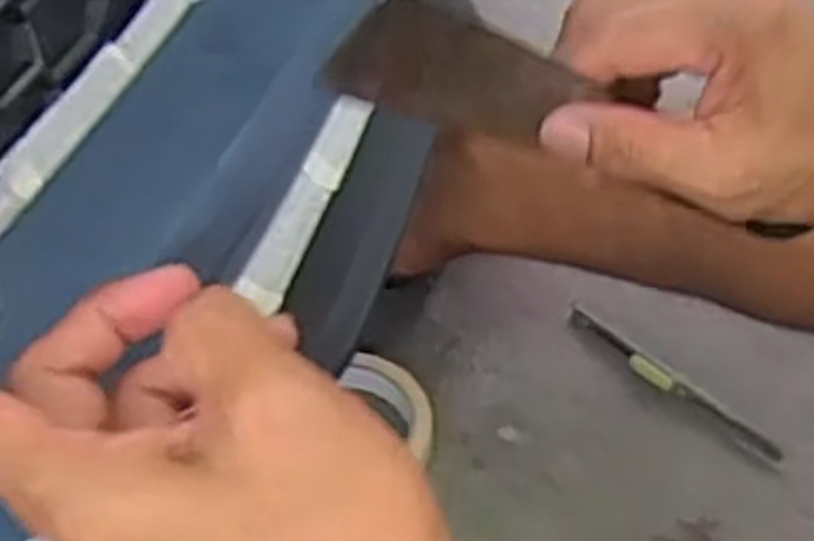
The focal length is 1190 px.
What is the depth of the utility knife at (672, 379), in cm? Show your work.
Opposite edges: (569, 314), (782, 461)
Physical span across the view ≈ 14.9 cm
Span in the image = √((782 − 569)² + (461 − 314)²) = 259 px
Distance = focal length × physical span ÷ span in the image = 1190 × 14.9 ÷ 259 = 68.5 cm
